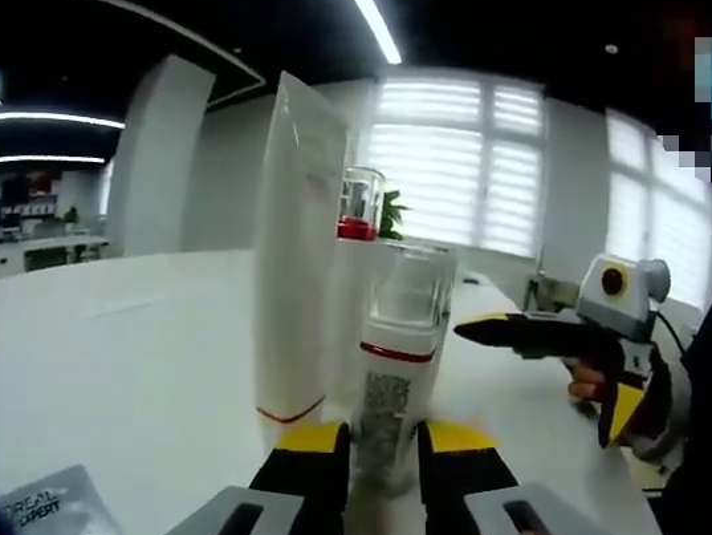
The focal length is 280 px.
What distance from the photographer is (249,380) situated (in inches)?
8.55

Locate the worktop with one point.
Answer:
[114,357]

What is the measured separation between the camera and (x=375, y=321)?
96 mm

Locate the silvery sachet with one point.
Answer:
(59,533)

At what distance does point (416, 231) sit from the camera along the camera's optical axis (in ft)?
8.146

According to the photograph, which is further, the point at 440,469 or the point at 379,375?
the point at 379,375

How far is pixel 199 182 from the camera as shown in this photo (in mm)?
3316

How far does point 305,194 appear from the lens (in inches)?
4.66

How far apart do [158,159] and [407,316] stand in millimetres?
2983

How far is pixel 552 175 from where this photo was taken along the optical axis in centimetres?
200.0

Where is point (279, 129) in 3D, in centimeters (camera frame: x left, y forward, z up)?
(3.2, 10.3, 5.7)

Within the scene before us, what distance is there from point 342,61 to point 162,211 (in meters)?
2.393

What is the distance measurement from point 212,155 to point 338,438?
4.011 metres

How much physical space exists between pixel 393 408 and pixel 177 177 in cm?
306.9

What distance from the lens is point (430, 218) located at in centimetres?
243.9

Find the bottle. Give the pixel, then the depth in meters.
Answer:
(393, 357), 0.095 meters

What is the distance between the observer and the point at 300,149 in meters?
0.111

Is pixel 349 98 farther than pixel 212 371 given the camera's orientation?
Yes

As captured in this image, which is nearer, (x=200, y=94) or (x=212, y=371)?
(x=212, y=371)

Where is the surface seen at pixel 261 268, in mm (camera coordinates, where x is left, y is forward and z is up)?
(40, 115, 0)
